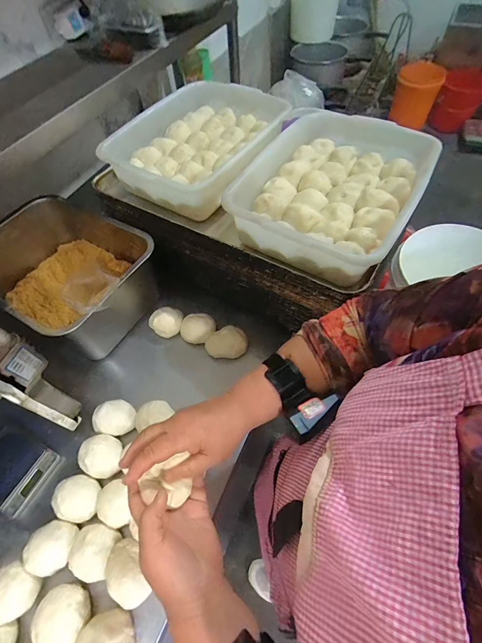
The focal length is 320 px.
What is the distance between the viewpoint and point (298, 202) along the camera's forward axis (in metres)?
0.537

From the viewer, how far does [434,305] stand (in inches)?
10.93

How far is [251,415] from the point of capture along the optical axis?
1.160ft

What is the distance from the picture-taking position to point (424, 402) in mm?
225

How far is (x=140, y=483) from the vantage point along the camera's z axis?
0.342 meters

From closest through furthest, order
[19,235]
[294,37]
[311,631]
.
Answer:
1. [311,631]
2. [19,235]
3. [294,37]

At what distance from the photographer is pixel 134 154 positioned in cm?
65.3

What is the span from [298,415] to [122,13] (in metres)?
0.945

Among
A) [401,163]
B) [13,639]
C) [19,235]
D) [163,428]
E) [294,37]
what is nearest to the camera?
[163,428]

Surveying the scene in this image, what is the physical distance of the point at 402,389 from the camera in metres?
0.245

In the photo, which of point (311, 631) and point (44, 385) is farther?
point (44, 385)

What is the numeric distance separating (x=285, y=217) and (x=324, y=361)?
279mm

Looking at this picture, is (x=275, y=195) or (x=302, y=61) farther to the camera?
(x=302, y=61)

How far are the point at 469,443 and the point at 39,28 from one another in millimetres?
1175

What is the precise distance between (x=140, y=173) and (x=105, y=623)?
661 mm

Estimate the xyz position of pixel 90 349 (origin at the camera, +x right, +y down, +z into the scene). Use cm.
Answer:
(-29.5, 5.5, 61.8)

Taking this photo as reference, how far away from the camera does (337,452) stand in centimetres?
27.6

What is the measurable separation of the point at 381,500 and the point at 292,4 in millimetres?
2254

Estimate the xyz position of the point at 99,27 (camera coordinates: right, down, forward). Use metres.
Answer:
(-0.339, -0.704, 0.756)

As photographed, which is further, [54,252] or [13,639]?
[54,252]

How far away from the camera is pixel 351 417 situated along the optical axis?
278 millimetres

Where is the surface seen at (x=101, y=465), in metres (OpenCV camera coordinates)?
(-0.223, 0.230, 0.504)

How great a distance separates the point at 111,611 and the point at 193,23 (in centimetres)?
130.2
